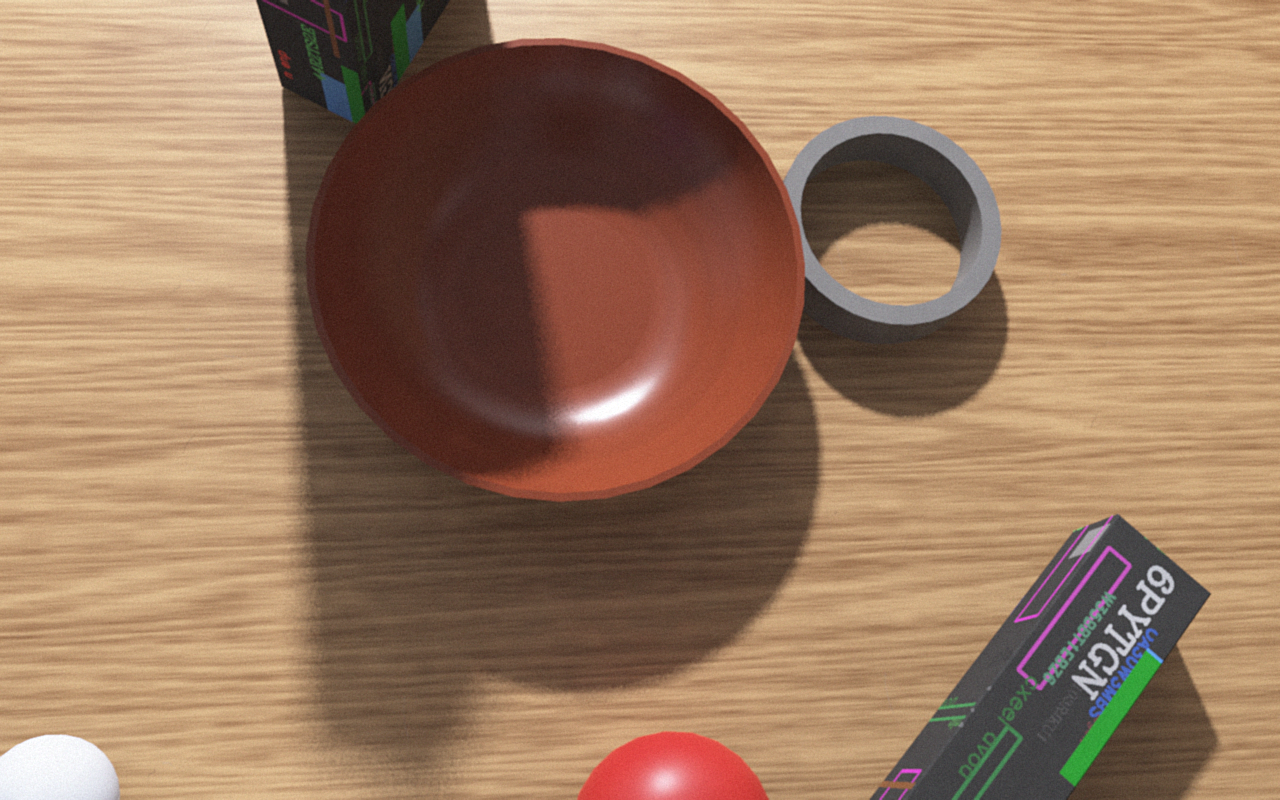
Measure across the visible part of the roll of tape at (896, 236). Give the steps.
Real span ≈ 9.5 cm
Edge pixels: (879, 116), (912, 340)
Apparent span = √((912 − 879)² + (340 − 116)²) = 226 px
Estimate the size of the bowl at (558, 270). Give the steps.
Real span ≈ 18.3 cm
Edge pixels: (306, 270), (804, 270)
Apparent span = 804 − 306 = 498 px
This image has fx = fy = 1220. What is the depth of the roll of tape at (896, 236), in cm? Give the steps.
Distance = focal length × real span ÷ apparent span = 1220 × 9.5 ÷ 226 = 51.3 cm
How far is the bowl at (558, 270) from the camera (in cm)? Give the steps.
Distance = focal length × real span ÷ apparent span = 1220 × 18.3 ÷ 498 = 44.8 cm
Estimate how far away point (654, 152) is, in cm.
49.4
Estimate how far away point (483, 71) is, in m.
0.473
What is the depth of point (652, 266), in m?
0.495
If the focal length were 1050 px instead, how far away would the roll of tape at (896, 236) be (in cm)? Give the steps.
Distance = focal length × real span ÷ apparent span = 1050 × 9.5 ÷ 226 = 44.1 cm
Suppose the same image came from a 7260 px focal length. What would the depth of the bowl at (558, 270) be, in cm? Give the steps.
Distance = focal length × real span ÷ apparent span = 7260 × 18.3 ÷ 498 = 266.8 cm
